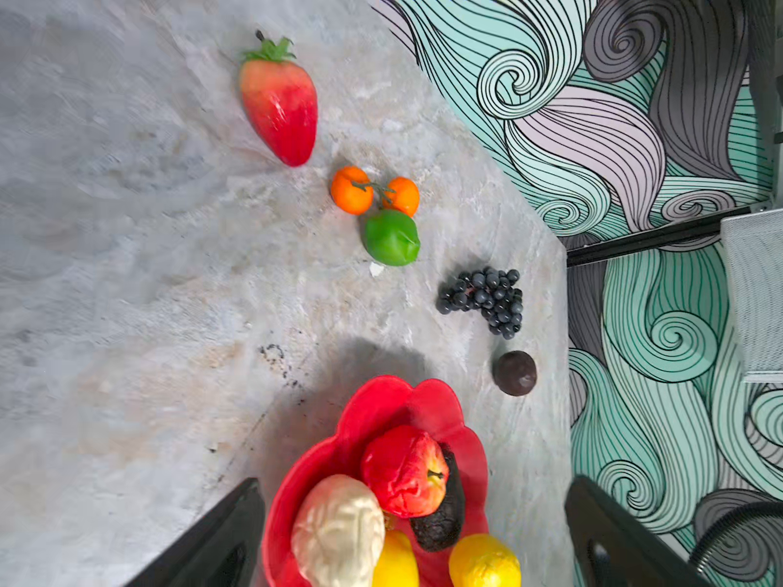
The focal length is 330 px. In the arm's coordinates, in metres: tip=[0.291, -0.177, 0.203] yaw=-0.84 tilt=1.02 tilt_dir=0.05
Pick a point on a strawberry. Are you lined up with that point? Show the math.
Strawberry: at (277, 87)
Spot straight below the gripper: (206, 437)
Offset right in the picture ≈ 0.000 m
Offset up in the picture ≈ 0.239 m
Picture right, in the arm's axes = (cos(yaw), sin(yaw)) = (cos(-0.84), sin(-0.84)) = (0.667, -0.745)
Picture up, in the arm's axes = (-sin(yaw), cos(yaw)) = (0.745, 0.667)
Move = offset right × picture right + offset up × picture up = 0.000 × (0.667, -0.745) + 0.239 × (0.745, 0.667) = (0.178, 0.159) m
Target = tip + move = (0.291, -0.177) + (0.178, 0.159) = (0.469, -0.018) m
Length of the move = √(0.178² + 0.159²) = 0.239 m
Lined up (within 0.02 m)? 0.239 ≥ 0.02, so no
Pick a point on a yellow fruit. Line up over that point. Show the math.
Yellow fruit: at (482, 561)
Spot straight below the gripper: (206, 437)
Offset right in the picture ≈ 0.179 m
Offset up in the picture ≈ -0.093 m
Picture right, in the arm's axes = (cos(yaw), sin(yaw)) = (cos(-0.84), sin(-0.84)) = (0.667, -0.745)
Picture up, in the arm's axes = (-sin(yaw), cos(yaw)) = (0.745, 0.667)
Move = offset right × picture right + offset up × picture up = 0.179 × (0.667, -0.745) + (-0.093) × (0.745, 0.667) = (0.050, -0.195) m
Target = tip + move = (0.291, -0.177) + (0.050, -0.195) = (0.341, -0.372) m
Length of the move = √(0.050² + (-0.195)²) = 0.201 m
Already lined up (within 0.02 m)? 0.201 ≥ 0.02, so no
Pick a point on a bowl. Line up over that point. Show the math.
Bowl: at (384, 406)
Spot straight below the gripper: (206, 437)
Offset right in the picture ≈ 0.132 m
Offset up in the picture ≈ 0.016 m
Picture right, in the arm's axes = (cos(yaw), sin(yaw)) = (cos(-0.84), sin(-0.84)) = (0.667, -0.745)
Picture up, in the arm's axes = (-sin(yaw), cos(yaw)) = (0.745, 0.667)
Move = offset right × picture right + offset up × picture up = 0.132 × (0.667, -0.745) + 0.016 × (0.745, 0.667) = (0.100, -0.088) m
Target = tip + move = (0.291, -0.177) + (0.100, -0.088) = (0.391, -0.265) m
Length of the move = √(0.100² + (-0.088)²) = 0.133 m
Already lined up (within 0.02 m)? 0.133 ≥ 0.02, so no
